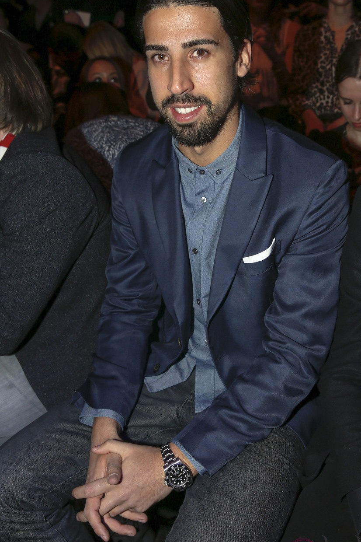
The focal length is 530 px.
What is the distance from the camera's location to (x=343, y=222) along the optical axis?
131 centimetres

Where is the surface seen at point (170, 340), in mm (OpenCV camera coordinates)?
(-30, 212, 1622)

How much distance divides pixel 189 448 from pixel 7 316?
618mm

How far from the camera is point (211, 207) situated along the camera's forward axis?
1443mm

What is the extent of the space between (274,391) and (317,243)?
381mm

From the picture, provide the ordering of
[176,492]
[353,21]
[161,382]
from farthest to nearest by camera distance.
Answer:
[353,21], [176,492], [161,382]

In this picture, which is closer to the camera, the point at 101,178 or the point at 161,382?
the point at 161,382

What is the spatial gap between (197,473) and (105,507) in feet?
0.75

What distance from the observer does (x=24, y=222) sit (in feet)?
4.74

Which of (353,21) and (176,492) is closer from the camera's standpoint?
(176,492)

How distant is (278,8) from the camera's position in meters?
3.63

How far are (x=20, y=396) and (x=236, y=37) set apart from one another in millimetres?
1261

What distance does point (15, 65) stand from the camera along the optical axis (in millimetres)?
1664

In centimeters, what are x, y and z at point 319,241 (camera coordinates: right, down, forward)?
(35, -7, 130)

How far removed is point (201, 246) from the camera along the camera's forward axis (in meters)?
1.46

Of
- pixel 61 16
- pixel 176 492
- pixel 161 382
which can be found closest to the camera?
pixel 161 382

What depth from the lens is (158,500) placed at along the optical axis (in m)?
1.28

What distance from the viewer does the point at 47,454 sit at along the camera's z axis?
4.75ft

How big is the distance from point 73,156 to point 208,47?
575 millimetres

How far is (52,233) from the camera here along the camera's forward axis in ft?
4.79

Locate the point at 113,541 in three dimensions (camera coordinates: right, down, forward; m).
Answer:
(-0.22, 0.88, 1.76)

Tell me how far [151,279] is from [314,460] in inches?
27.0
